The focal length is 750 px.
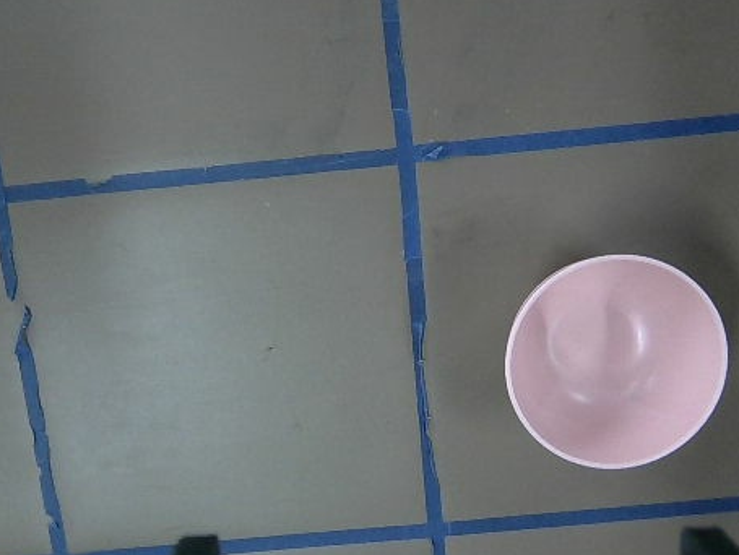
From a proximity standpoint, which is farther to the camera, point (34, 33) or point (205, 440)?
point (205, 440)

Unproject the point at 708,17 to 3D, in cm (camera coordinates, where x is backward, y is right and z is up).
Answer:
(-42.2, 19.2, 14.8)

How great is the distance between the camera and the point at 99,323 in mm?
466

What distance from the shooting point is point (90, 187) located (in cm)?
45.1

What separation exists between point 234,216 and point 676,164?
26.2 centimetres

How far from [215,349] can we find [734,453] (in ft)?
1.09

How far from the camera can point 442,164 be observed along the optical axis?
0.44 meters

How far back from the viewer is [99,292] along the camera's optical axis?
0.46 meters

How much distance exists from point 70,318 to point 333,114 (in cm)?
20.3

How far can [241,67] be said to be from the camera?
43.6 centimetres

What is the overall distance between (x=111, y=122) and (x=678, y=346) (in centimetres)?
35.4

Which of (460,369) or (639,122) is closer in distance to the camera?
(639,122)

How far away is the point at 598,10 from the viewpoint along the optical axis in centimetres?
42.4

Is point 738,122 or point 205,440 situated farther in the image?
point 205,440

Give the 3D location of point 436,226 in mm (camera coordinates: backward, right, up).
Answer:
(-449, 40, 31)

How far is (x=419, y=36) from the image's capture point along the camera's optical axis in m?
0.43

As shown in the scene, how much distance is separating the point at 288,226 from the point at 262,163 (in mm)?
40

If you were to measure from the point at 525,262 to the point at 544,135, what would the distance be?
76mm

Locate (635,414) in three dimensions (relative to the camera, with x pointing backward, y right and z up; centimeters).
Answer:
(-44.2, 15.7, -8.1)

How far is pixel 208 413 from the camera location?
18.66 inches

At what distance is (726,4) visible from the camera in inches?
16.56
